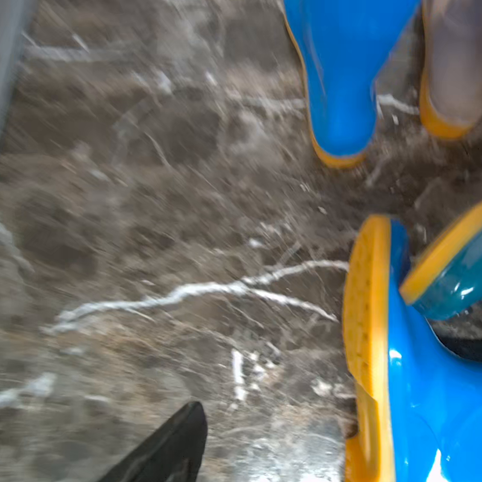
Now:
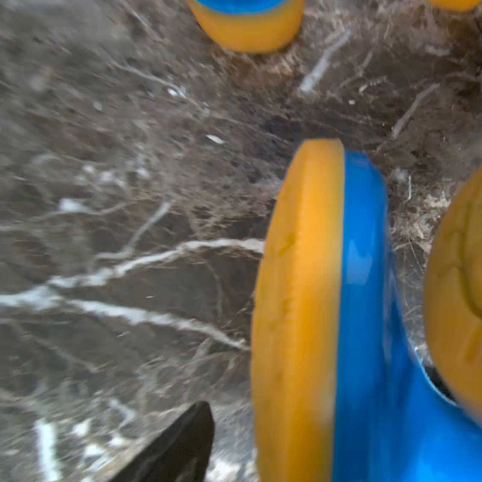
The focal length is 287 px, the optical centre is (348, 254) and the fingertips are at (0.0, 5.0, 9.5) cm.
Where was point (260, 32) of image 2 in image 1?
[346, 156]
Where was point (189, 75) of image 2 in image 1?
[310, 178]
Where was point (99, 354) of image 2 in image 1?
[263, 318]
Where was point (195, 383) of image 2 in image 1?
[308, 336]
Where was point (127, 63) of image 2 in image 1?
[282, 172]
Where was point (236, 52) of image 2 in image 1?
[333, 166]
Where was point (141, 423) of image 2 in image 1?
[282, 356]
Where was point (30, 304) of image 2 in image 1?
[234, 290]
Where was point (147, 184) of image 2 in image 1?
[289, 232]
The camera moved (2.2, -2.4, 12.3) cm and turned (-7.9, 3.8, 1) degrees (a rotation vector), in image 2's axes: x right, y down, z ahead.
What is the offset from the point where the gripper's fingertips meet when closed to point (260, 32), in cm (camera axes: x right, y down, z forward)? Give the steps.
In image 1: (346, 156)
Lens distortion: small
With the camera's turn undone = (346, 156) rotated by (7.9, -3.8, -1) degrees = (324, 109)
Parallax in y = 109 - 32 = 77 px
Pixels from centre = 109 - 254 = -145 px
Depth = (focal length * move down - pixels from centre * move ahead) / parallax = (287 * (-2.4) - (-145) * 12.3) / 77 = (-688.8 - (-1783.5)) / 77 = 1094.7 / 77 = 14.2 cm
Right of the camera ≈ -4.4 cm
Down from the camera ≈ -10.3 cm
Offset = (right, down, depth) - fingertips = (-4.4, -10.3, 14.2) - (0.0, 5.0, 9.5) = (-4.4, -15.3, 4.7) cm
If I closed now, would that point be between the fingertips? no
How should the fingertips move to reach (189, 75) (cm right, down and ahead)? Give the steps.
In image 1: (310, 178)
Lens distortion: small
With the camera's turn undone = (310, 178) rotated by (7.9, -3.8, -1) degrees = (286, 133)
Parallax in x = 286 - 189 = 97 px
Pixels from centre = 286 - 348 = -62 px
Depth = (focal length * move right - pixels from centre * move ahead) / parallax = (287 * 2.2 - (-62) * 12.3) / 97 = (631.4 - (-762.6)) / 97 = 1394 / 97 = 14.4 cm
Right of the camera ≈ -8.0 cm
Down from the camera ≈ -8.5 cm
Offset = (right, down, depth) - fingertips = (-8.0, -8.5, 14.4) - (0.0, 5.0, 9.5) = (-8.0, -13.5, 4.9) cm
If I closed now, would that point be between the fingertips? no
